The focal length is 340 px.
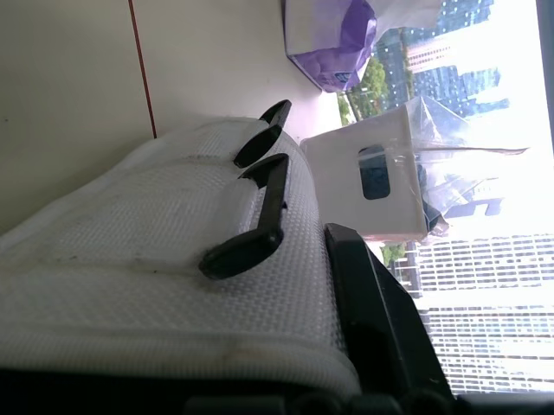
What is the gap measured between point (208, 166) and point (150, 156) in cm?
3.4

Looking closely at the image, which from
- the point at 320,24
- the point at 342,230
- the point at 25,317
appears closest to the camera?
the point at 25,317

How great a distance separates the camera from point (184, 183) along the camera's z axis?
0.09 metres

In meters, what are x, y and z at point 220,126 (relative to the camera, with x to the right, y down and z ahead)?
(-0.023, -0.034, 0.135)

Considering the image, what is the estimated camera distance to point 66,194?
0.10 metres

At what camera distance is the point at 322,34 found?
1.091 feet

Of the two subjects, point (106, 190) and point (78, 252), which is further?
point (106, 190)

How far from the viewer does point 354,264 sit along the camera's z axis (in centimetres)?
6.5

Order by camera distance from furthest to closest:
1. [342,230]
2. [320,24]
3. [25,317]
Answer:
[320,24]
[342,230]
[25,317]

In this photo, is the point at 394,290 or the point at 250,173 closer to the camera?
the point at 394,290

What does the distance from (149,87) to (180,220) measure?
0.325 feet

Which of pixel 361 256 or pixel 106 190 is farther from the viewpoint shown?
pixel 106 190

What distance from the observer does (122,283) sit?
2.53 inches

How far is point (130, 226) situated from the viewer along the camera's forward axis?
0.244ft

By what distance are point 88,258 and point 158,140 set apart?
0.242ft

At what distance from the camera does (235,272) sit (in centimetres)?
6.0

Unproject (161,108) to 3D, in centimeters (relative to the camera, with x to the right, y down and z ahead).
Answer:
(-5.4, -4.8, 15.4)

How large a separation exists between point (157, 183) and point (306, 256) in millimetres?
48

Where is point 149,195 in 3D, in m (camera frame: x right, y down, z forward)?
(-0.032, -0.004, 0.084)

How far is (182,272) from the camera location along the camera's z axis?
64 millimetres

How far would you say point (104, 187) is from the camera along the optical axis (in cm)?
10.6
